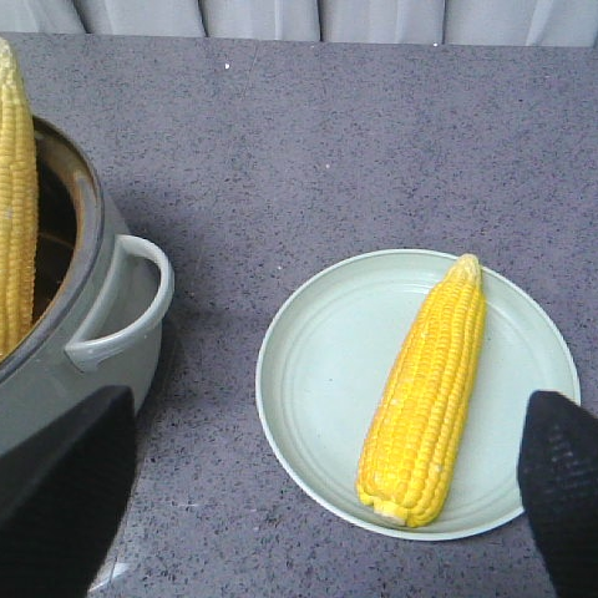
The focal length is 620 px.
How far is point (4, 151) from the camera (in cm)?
33.2
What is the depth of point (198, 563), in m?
0.34
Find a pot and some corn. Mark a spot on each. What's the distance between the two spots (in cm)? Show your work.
Pot: at (105, 279), depth ≈ 30.8 cm
Corn: at (406, 461), depth ≈ 32.7 cm
Gap in the image plane ≈ 17.9 cm
Depth gap = 32.7 − 30.8 = 1.9 cm
Distance = √(gap in the image plane² + depth gap²) = √(17.9² + 1.9²) = 18.0 cm
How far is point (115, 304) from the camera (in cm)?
31.3
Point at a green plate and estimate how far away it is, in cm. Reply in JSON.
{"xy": [332, 341], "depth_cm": 41.7}
